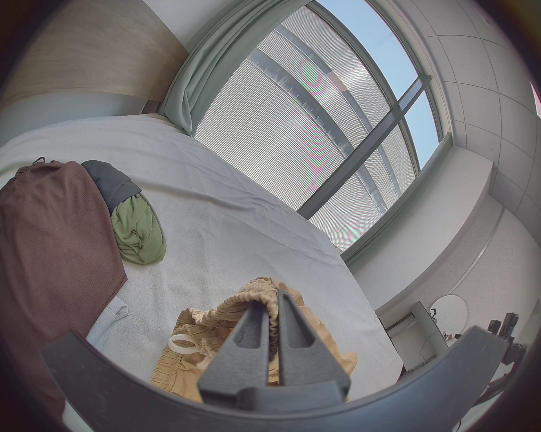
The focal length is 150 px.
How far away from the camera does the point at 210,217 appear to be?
0.429 m

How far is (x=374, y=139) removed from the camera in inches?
46.91

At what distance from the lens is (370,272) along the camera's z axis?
164.3 cm

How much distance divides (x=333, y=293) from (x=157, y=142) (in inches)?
41.54

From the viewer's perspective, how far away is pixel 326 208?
152.2 centimetres

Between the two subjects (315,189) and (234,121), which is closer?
(234,121)

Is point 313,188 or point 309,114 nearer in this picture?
point 309,114

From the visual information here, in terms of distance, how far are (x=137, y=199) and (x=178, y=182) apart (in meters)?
0.216

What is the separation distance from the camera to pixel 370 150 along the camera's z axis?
47.74 inches

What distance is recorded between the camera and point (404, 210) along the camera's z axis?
5.152 feet

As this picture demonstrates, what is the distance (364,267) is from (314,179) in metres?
1.402

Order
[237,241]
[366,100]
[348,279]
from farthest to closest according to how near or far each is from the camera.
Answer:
1. [366,100]
2. [348,279]
3. [237,241]

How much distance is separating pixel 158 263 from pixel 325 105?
150.0 cm

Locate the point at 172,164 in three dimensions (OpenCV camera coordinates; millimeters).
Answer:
(-374, -201, 480)

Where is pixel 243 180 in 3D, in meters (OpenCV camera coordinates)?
(-0.185, -0.245, 0.968)

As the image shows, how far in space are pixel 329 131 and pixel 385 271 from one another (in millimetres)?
1787

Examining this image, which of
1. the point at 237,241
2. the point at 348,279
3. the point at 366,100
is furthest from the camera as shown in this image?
the point at 366,100

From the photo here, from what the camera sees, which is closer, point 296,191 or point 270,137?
point 270,137

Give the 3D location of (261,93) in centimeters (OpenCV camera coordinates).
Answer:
(-6.7, -92.7, 89.6)

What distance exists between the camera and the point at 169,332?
0.152 metres

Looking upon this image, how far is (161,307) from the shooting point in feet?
0.566

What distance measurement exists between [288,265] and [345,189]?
124.3 cm

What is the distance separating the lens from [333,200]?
4.855ft
